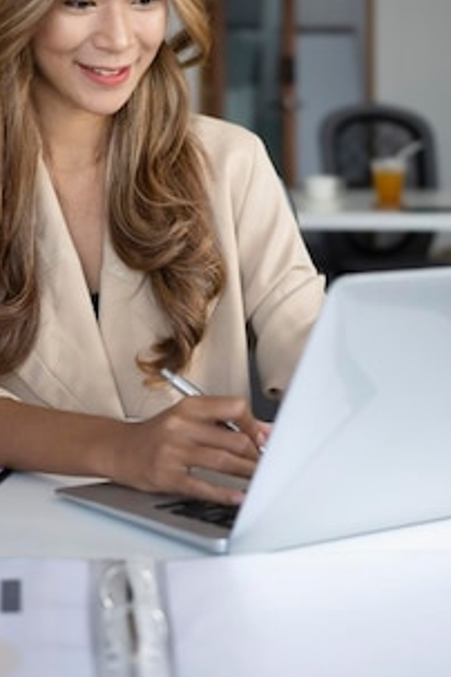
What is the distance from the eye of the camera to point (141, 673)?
755 mm

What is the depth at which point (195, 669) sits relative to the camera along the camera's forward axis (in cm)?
76

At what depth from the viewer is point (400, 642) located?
80 centimetres

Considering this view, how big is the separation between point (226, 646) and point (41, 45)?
960 millimetres

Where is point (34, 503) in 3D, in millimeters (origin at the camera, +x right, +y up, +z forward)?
(-141, -122, 1168)

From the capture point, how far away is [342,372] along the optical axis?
905 mm

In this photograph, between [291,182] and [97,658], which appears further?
[291,182]

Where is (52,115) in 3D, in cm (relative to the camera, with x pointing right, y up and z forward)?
(-19, 24, 167)

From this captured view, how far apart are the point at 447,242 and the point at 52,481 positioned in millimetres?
6369

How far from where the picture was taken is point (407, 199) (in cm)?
436

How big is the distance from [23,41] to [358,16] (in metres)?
7.91

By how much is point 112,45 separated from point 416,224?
7.56 ft

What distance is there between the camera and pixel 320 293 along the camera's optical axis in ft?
5.51

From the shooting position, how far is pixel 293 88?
7999 millimetres

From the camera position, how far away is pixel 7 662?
2.52ft

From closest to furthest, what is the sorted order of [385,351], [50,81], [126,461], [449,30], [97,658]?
[97,658], [385,351], [126,461], [50,81], [449,30]

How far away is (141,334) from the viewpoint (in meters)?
1.62

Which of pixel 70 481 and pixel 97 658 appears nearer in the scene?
pixel 97 658

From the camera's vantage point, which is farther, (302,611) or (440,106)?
(440,106)

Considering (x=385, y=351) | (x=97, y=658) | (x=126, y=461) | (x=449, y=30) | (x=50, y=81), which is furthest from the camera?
(x=449, y=30)

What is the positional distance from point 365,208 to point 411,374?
3.13 m

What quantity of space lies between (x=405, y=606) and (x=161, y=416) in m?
0.35

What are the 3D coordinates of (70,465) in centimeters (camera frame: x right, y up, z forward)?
(-12, -10, 123)
